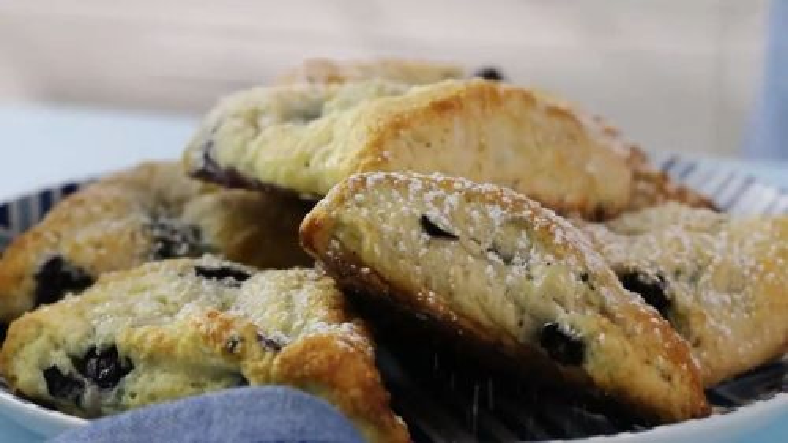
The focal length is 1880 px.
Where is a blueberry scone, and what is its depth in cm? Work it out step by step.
Position in the image: (415, 141)
Edge pixels: (200, 131), (626, 156)
Apparent span = sqrt((626 - 200)^2 + (156 - 131)^2) = 427 px
Physical span ≈ 9.6 cm
Depth = focal length * physical span / apparent span = 1880 * 9.6 / 427 = 42.3 cm
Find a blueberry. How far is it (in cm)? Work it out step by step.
Position in the image: (59, 279)
Edge pixels: (37, 287), (87, 273)
Apparent span = sqrt((87 - 37)^2 + (287 - 273)^2) = 52 px
Physical span ≈ 1.2 cm
Depth = focal length * physical span / apparent span = 1880 * 1.2 / 52 = 43.4 cm
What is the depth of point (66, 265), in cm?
42.6
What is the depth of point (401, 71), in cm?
47.9
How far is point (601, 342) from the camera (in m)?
0.356
